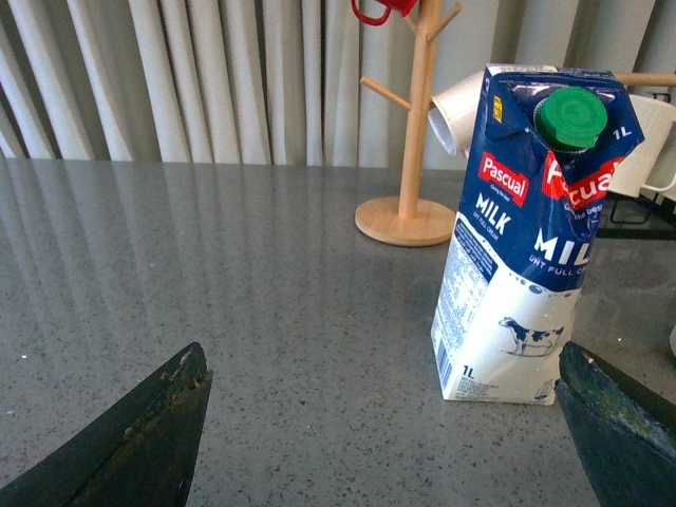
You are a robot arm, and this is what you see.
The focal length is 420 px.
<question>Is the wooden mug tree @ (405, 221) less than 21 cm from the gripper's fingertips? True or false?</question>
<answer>false</answer>
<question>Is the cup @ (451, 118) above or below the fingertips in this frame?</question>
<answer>above</answer>
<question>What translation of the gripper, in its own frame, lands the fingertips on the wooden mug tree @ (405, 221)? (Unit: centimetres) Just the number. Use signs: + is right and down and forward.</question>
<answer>(7.1, 14.1, 37.9)</answer>
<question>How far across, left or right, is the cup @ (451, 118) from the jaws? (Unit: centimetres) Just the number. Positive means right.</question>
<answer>10.7</answer>
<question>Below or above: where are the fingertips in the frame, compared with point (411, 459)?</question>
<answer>above</answer>
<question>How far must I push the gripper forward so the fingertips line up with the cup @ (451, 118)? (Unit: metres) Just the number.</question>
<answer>0.363</answer>
